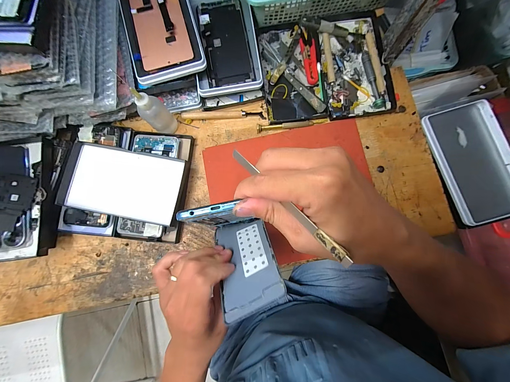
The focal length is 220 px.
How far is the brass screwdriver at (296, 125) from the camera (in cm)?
35.5
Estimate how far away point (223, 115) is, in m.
0.358
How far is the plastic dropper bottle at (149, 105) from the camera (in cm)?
30.7
